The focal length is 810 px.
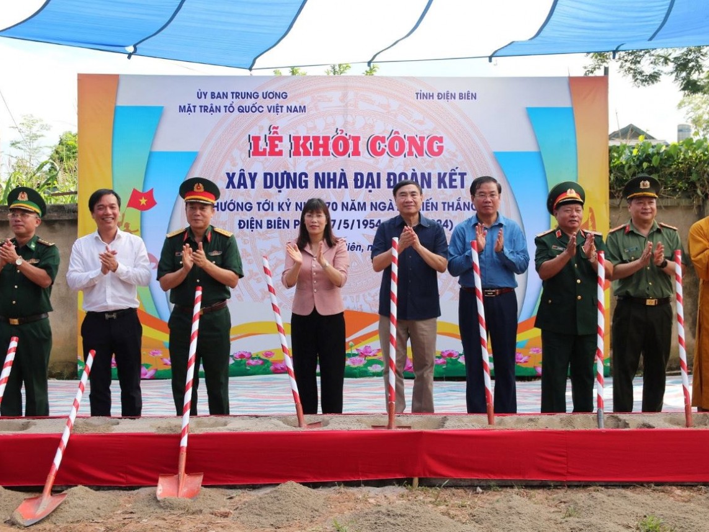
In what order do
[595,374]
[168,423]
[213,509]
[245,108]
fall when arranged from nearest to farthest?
[213,509] → [168,423] → [595,374] → [245,108]

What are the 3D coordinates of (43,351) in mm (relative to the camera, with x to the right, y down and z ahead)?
(-1698, 463, 4438)

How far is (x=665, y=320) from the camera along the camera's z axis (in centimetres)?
443

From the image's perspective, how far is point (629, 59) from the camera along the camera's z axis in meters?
12.9

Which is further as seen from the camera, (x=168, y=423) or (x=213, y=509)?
(x=168, y=423)

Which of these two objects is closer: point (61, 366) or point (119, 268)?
point (119, 268)

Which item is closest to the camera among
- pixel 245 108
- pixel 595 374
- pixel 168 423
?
pixel 168 423

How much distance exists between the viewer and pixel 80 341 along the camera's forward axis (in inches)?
270

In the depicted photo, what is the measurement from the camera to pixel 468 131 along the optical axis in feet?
22.7

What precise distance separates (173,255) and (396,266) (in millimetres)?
1357

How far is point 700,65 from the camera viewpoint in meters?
13.3

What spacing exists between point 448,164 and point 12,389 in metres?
3.95

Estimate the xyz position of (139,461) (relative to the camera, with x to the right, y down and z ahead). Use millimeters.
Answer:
(-894, 814, 3391)

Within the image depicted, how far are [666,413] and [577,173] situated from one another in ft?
11.0

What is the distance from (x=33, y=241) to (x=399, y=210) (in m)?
2.06

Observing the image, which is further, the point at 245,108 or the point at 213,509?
the point at 245,108

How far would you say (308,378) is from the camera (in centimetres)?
448

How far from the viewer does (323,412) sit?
14.6ft

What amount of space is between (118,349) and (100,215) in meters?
0.72

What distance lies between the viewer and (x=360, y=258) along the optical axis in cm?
689

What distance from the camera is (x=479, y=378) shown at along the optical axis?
4471mm

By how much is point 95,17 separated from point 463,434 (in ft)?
12.2

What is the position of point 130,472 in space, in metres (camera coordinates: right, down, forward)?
(-0.93, 0.86, 3.40)
